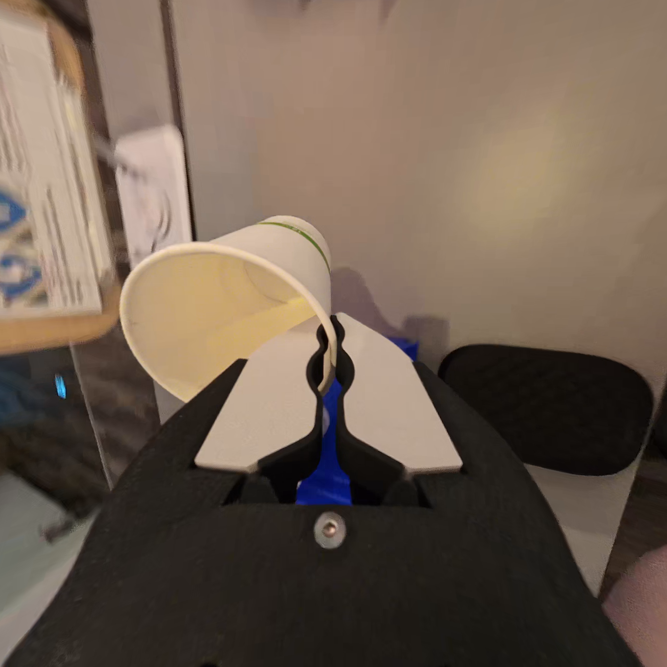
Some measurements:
What's the 3D distance the white paper cup @ (231,303) to the spot at (54,521)?
[A] 453.1 cm
[B] 847.9 cm
Answer:
A
How much distance separates the camera from the white paper cup @ (231,303)?
[A] 10.9 cm
[B] 15.9 cm
[C] 23.2 cm
[D] 7.5 cm
Answer:
B
Figure out whether the spot at (23,474) or the spot at (229,214) is nearer the camera.
[A] the spot at (229,214)
[B] the spot at (23,474)
Answer:
A
